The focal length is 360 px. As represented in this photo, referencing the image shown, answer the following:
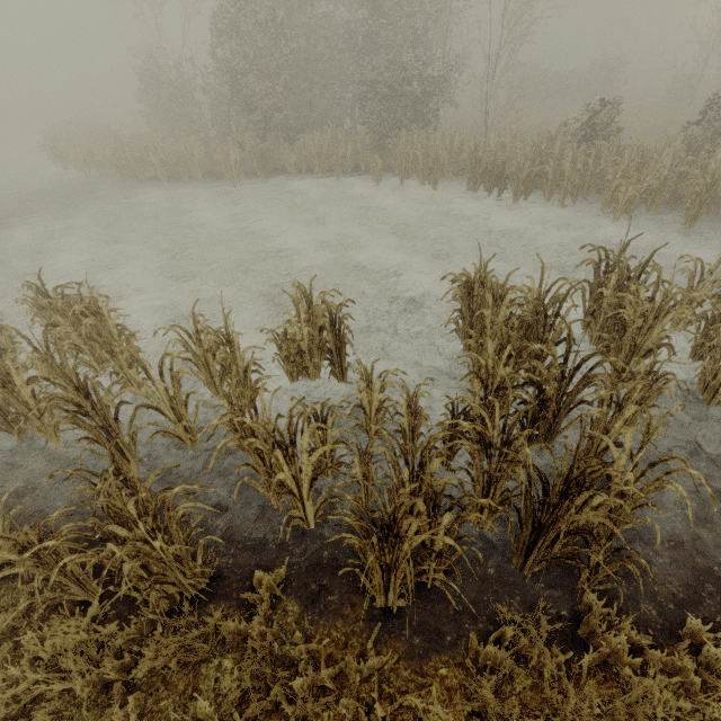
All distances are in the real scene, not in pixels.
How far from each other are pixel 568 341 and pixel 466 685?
3.39 m

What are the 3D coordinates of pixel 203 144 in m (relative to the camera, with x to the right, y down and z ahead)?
(-8.43, -11.58, 19.34)

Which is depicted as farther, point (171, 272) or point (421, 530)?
point (171, 272)

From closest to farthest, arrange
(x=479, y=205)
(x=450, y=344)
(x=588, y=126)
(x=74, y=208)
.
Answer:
(x=450, y=344) < (x=479, y=205) < (x=588, y=126) < (x=74, y=208)

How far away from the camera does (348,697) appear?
10.2 ft

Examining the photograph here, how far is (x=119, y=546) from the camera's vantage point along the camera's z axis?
2.98 metres

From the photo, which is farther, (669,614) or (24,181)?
(24,181)

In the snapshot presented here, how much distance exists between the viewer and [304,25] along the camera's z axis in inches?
742

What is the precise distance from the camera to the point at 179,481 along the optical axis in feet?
16.2

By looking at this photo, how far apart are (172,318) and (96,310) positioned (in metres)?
2.49

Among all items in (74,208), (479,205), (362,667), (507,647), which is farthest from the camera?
(74,208)

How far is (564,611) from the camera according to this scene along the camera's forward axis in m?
3.51

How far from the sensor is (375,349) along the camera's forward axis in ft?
23.3

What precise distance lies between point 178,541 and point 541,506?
329 cm

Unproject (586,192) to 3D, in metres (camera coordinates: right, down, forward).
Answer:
(8.03, -5.99, 12.82)

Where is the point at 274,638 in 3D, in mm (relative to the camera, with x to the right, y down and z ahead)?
(-826, 2663, 3457)

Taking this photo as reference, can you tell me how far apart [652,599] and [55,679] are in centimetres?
541

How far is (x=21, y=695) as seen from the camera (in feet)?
9.80

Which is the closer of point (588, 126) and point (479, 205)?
point (479, 205)

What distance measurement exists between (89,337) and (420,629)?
6.83 m

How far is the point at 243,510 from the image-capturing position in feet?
15.0

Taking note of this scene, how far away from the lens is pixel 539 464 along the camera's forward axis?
4848 mm
